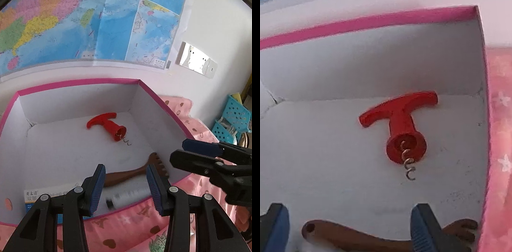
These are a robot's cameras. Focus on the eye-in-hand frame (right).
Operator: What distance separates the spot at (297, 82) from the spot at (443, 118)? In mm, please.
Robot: roughly 187 millimetres
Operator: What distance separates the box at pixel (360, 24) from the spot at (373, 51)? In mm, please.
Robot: roughly 33 millimetres
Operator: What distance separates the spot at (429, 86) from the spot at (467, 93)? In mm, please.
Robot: roughly 41 millimetres
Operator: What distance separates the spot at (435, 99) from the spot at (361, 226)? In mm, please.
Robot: roughly 148 millimetres
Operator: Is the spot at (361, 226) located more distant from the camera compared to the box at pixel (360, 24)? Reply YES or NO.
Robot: NO
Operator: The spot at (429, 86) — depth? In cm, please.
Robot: roughly 30.7 centimetres
